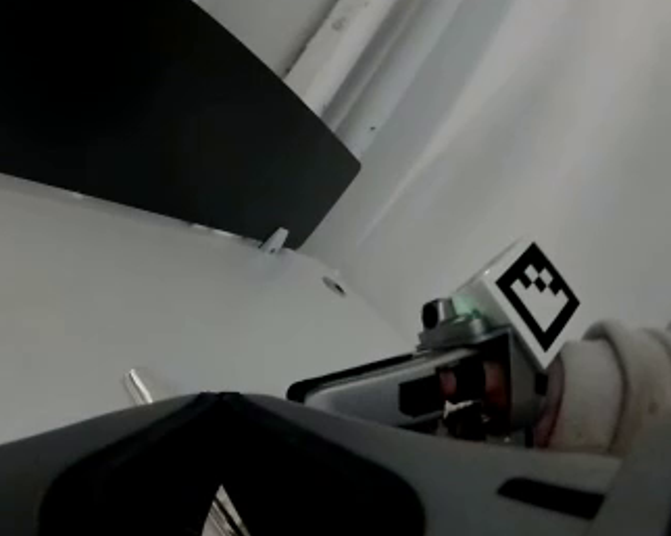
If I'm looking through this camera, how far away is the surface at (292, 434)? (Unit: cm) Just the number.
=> 7.4
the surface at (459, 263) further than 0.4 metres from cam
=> Yes.
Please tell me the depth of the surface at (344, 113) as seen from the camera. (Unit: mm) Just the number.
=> 689
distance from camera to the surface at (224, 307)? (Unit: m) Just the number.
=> 0.371
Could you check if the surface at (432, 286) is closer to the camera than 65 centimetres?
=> No.
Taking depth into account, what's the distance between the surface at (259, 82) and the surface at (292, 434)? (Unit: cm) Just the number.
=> 41.6
